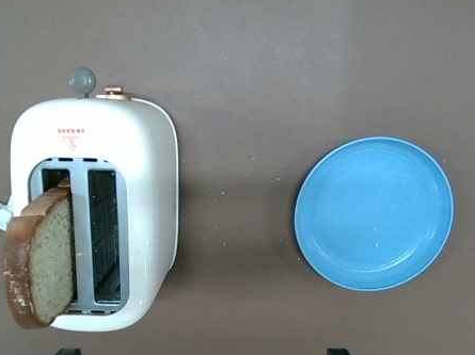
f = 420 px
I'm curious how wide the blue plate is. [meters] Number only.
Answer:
0.199
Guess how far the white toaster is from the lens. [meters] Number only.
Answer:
0.373
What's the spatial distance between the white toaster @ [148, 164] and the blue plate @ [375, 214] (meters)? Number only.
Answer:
0.308
